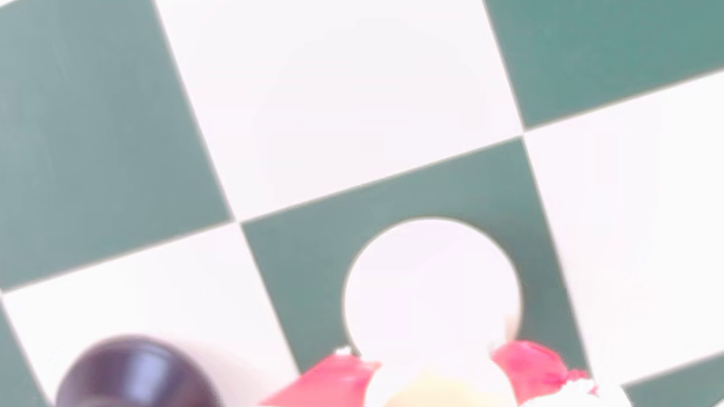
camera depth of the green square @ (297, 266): 0.13 metres
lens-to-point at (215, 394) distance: 0.13 metres
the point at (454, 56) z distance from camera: 0.12 metres
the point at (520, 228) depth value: 0.12 metres
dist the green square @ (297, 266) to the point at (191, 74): 0.03 metres
